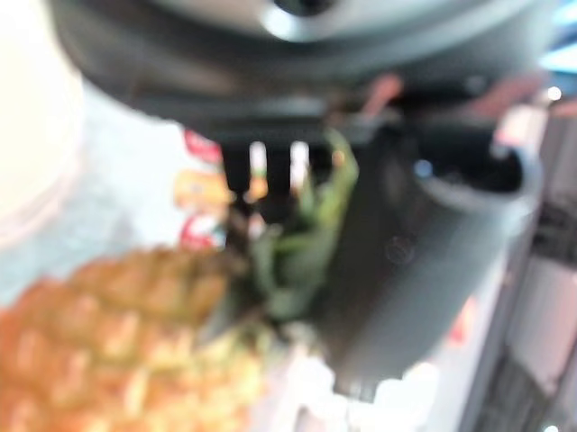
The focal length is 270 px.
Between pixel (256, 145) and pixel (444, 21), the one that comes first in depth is pixel (444, 21).
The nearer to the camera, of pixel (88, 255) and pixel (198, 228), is pixel (88, 255).
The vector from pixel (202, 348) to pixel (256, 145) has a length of 72 mm.
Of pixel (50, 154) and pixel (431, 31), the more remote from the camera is pixel (50, 154).
